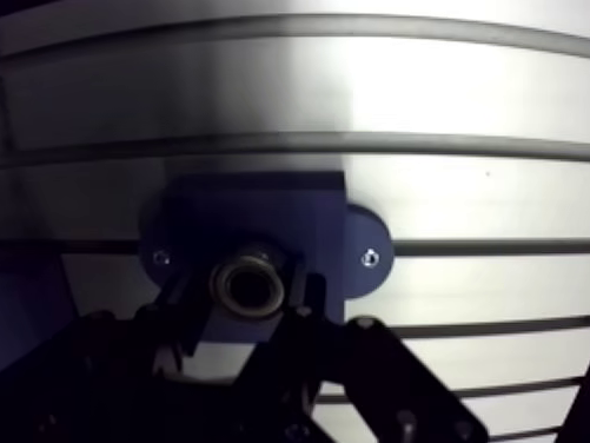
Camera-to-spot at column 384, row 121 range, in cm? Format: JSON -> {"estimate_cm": 18.3}
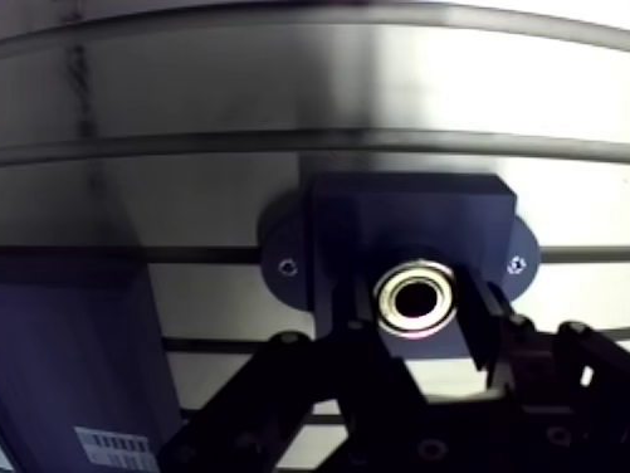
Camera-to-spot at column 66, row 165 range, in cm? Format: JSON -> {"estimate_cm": 19.0}
